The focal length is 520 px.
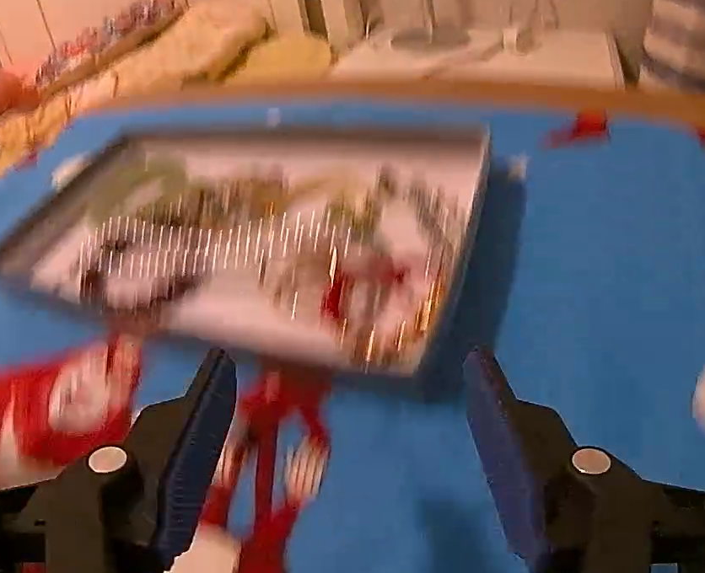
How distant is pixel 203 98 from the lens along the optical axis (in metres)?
0.48

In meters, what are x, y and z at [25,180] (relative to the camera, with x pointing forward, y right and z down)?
(0.426, -0.318, -0.095)

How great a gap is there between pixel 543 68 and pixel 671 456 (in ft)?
2.48

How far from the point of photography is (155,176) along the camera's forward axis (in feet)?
1.16

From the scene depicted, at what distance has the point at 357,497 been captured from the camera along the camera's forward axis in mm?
180

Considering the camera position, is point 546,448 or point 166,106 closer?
point 546,448

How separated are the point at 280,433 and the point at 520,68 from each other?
2.506ft

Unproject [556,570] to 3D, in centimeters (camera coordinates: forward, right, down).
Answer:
(6.6, 3.0, 4.3)

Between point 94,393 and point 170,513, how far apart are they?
0.19m

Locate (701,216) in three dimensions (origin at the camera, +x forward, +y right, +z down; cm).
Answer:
(24.4, 19.7, -3.4)

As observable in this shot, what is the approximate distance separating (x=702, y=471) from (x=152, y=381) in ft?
0.79

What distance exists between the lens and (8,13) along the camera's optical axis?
133.5 cm

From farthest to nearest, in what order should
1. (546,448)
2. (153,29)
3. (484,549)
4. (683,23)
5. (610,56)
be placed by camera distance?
(153,29) → (610,56) → (683,23) → (484,549) → (546,448)

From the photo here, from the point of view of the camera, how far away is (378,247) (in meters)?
0.27

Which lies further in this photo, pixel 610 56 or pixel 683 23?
pixel 610 56

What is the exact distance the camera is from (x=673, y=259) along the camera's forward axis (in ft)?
0.75

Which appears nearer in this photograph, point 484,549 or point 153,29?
point 484,549

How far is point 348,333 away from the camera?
23.5 centimetres

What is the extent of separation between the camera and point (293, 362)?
0.20 metres

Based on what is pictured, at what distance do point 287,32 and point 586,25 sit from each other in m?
0.67

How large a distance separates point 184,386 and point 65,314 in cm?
10.0

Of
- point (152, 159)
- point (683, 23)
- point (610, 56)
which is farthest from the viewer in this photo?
point (610, 56)

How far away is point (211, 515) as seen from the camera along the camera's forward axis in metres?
0.18
